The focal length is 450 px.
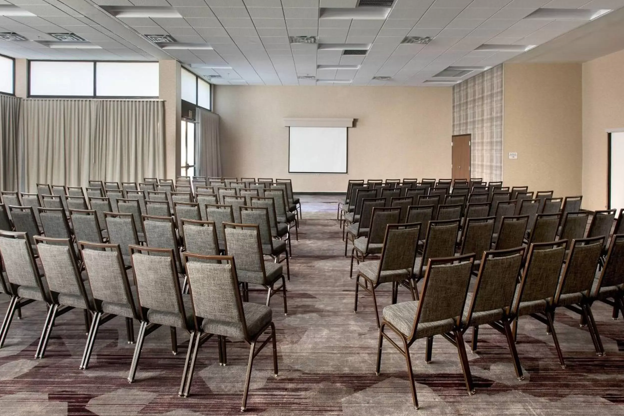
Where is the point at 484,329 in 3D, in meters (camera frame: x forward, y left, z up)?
(3.91, -1.49, -1.05)

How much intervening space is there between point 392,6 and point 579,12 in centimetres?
328

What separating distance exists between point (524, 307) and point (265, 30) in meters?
7.41

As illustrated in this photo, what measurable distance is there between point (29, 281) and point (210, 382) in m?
1.61

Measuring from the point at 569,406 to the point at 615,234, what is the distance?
176cm

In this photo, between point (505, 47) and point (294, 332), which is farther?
point (505, 47)

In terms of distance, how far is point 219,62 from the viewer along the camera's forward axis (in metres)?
12.1

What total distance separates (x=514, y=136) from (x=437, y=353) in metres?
10.2

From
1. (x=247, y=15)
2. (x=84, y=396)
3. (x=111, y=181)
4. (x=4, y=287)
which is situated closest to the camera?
(x=84, y=396)

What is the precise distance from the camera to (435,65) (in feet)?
40.0

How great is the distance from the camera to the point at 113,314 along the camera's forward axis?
3.18 metres

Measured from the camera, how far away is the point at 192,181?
528 inches

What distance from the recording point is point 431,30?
8.76 meters

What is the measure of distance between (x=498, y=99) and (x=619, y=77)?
2.75 meters

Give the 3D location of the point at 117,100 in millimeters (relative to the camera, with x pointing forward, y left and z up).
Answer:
(12040, 5146, 2840)

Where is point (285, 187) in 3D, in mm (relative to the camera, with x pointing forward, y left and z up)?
(8218, 482, 376)

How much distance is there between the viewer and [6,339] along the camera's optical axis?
3.58 meters

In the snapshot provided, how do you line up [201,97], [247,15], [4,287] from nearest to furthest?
[4,287] → [247,15] → [201,97]

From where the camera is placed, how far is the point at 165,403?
8.77ft

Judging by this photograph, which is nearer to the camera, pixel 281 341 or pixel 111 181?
pixel 281 341

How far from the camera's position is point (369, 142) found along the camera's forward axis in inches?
644

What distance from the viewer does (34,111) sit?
38.8ft

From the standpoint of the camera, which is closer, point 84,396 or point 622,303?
point 84,396
